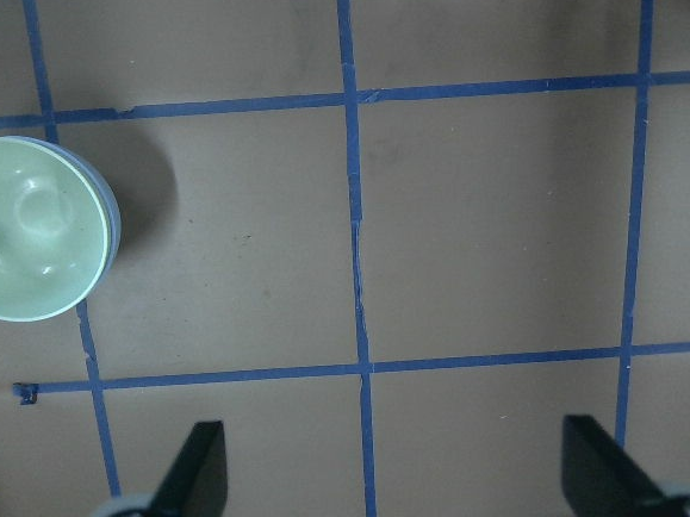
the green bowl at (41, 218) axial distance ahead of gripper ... 30 centimetres
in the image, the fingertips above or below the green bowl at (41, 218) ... below
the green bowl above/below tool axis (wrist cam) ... up by 4 centimetres
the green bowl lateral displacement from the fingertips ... left by 27 centimetres
